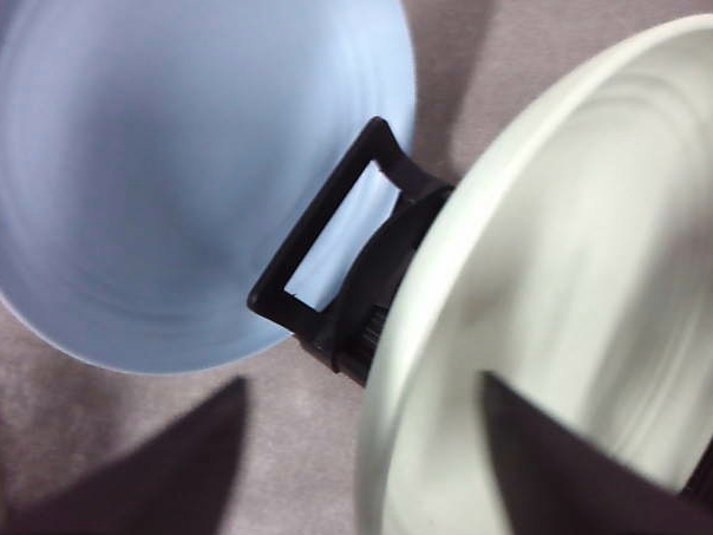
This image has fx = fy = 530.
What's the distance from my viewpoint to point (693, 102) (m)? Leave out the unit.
0.156

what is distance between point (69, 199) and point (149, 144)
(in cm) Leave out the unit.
3.7

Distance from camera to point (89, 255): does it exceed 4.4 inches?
Yes.

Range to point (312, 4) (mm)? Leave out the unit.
228

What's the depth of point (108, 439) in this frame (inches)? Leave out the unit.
12.7

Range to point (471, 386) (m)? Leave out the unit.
0.150

